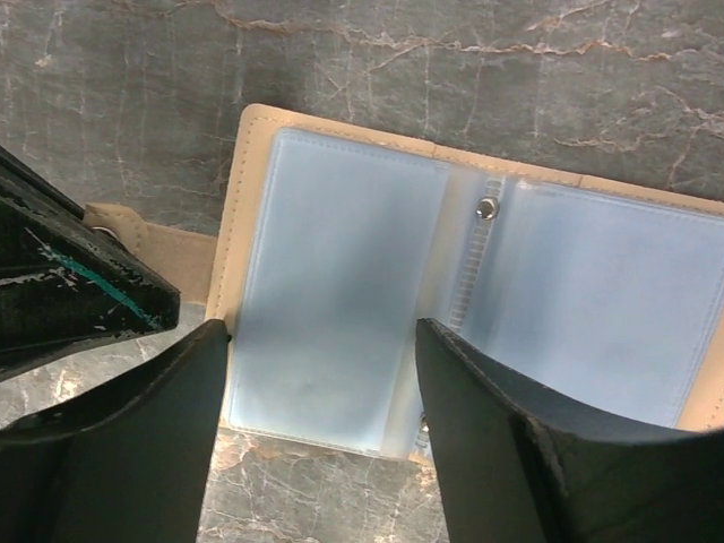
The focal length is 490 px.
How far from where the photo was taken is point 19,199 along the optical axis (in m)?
0.10

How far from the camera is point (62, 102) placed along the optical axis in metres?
0.17

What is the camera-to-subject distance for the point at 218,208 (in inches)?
6.72

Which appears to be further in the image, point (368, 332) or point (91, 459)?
point (368, 332)

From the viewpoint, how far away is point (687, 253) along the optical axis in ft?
0.47

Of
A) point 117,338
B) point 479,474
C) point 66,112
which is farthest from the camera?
point 66,112

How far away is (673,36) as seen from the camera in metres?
0.14

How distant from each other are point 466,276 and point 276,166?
0.07 metres

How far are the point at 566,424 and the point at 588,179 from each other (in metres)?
0.10

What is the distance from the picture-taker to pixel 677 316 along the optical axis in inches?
5.76

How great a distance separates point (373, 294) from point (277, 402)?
4.7cm

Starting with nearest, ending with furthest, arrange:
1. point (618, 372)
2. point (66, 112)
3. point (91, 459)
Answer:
point (91, 459) < point (618, 372) < point (66, 112)

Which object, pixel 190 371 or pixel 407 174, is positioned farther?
pixel 407 174

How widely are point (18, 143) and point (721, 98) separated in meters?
0.24

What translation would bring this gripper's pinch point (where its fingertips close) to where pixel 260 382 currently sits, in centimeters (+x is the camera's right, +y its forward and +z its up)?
(-2.0, 0.4, -1.8)

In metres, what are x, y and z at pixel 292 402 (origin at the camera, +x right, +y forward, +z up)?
(-0.023, 0.156, -0.042)

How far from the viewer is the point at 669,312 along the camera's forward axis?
146 mm

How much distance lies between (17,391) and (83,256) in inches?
5.32

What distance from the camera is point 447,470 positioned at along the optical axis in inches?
4.58

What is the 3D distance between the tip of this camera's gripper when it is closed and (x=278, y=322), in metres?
0.01

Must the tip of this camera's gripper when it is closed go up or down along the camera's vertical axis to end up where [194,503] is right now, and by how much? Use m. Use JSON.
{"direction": "down", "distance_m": 0.036}

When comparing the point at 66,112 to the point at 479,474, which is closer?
the point at 479,474

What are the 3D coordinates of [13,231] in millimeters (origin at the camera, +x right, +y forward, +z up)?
(-75, 99, 9)

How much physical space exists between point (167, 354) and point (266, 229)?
0.05 meters

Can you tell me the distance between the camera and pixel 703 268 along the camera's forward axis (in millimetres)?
144

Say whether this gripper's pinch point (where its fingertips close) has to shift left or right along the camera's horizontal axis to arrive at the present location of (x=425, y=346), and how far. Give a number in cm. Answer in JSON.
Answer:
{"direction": "right", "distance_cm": 3.0}

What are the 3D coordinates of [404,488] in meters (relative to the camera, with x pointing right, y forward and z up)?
(0.015, 0.174, -0.077)
